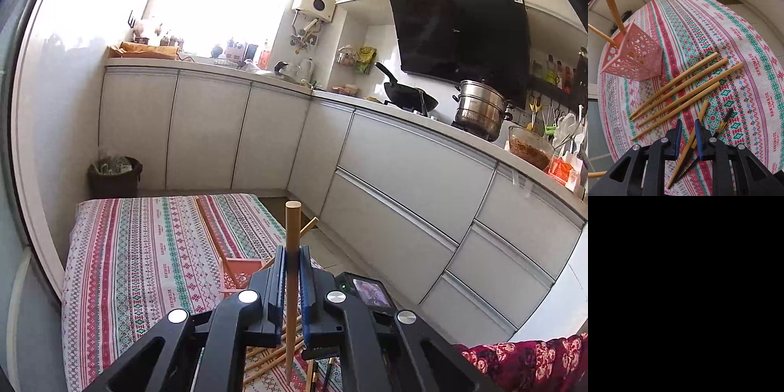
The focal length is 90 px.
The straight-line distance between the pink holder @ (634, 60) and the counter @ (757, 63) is 0.193 metres.
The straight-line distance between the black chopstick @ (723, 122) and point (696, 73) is 0.089 metres.
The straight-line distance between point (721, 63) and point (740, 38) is 0.071 metres.
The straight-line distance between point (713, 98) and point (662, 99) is 0.089 metres.
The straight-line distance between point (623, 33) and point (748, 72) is 0.196 metres.
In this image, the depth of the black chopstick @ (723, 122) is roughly 0.128 metres.
